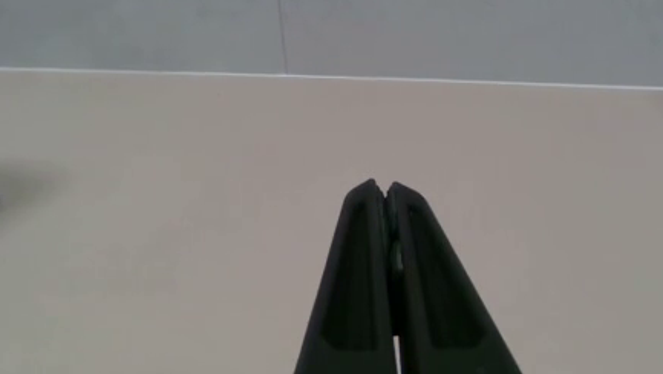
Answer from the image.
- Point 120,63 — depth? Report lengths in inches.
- 35.4 inches
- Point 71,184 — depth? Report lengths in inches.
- 21.9 inches
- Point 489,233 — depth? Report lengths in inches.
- 17.6 inches
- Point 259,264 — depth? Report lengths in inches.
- 17.1 inches
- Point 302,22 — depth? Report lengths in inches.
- 31.0 inches
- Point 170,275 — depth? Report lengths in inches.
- 17.0 inches
